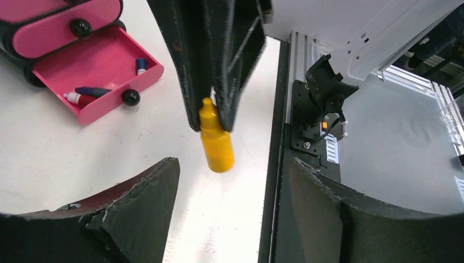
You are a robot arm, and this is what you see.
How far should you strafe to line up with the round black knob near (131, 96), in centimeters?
left by 17.7 cm
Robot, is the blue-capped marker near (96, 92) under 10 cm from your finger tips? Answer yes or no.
no
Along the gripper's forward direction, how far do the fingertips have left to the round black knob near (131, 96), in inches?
around 8.8 in
